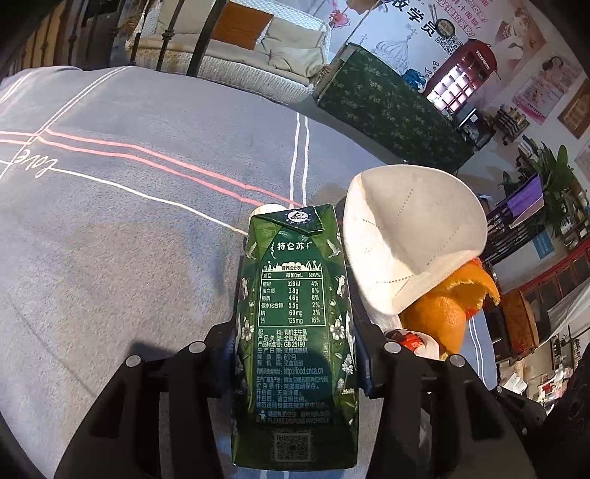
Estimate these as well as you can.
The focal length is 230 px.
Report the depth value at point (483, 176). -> The depth is 74.6 inches.
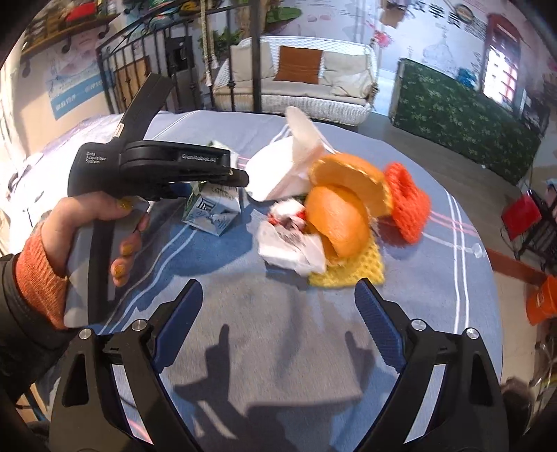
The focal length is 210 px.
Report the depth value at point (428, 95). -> The depth is 53.6 inches.
